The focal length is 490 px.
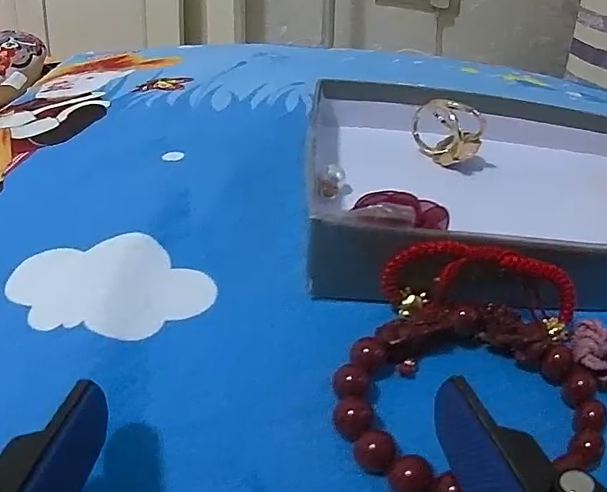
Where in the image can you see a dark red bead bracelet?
[352,418]

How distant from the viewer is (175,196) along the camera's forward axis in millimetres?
234

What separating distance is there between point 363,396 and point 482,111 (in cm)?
23.3

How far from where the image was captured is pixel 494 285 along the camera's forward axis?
0.159 metres

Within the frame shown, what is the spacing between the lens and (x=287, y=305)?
0.567 ft

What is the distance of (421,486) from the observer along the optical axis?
4.34 inches

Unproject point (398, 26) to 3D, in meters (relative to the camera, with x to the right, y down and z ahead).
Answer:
(0.201, -0.453, 0.930)

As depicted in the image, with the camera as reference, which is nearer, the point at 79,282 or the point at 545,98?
the point at 79,282

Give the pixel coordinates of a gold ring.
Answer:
(447, 129)

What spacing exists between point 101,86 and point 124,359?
304 mm

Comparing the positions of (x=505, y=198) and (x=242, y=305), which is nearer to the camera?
(x=242, y=305)

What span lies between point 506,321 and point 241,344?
0.290 ft

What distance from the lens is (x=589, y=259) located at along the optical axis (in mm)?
157

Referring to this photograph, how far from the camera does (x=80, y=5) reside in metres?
0.884

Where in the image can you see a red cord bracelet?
(473,260)

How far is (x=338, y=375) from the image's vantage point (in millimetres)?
139

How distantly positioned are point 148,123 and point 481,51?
2.833ft

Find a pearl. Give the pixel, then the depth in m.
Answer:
[334,173], 0.232 m

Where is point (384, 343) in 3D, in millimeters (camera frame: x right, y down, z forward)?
(25, 30, 147)

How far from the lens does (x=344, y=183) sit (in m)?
0.244

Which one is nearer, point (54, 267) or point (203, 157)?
point (54, 267)
